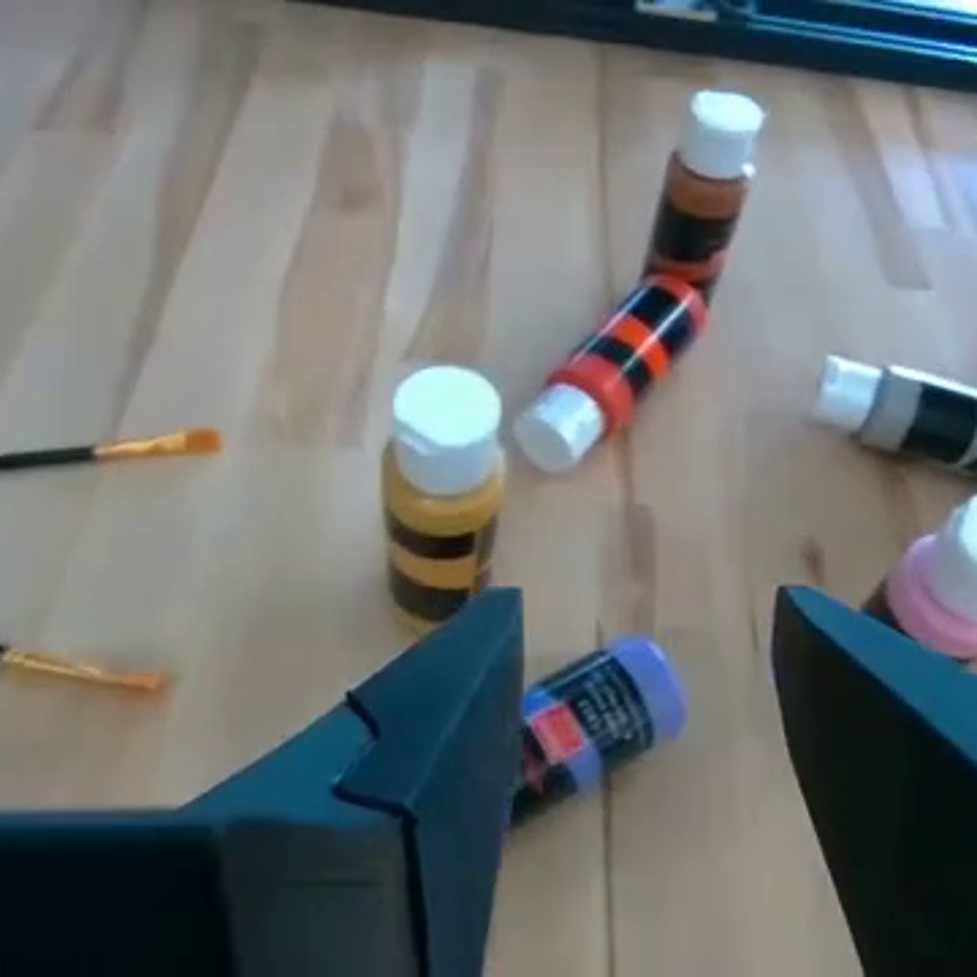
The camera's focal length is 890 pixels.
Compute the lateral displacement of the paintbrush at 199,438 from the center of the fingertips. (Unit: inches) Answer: left: 6.0 in
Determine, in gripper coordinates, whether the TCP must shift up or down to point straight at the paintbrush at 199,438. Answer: down
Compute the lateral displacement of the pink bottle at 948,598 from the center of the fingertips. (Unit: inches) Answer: right: 3.3 in
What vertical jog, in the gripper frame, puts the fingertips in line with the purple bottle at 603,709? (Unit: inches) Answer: down: 3.7 in
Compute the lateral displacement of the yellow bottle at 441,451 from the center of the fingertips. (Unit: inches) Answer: left: 1.8 in
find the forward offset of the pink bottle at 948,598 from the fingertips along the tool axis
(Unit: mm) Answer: 110 mm
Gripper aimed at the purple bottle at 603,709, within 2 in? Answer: no
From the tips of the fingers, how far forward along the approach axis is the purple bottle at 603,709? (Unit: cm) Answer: 11.6 cm
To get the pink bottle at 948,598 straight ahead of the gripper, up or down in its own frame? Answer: down
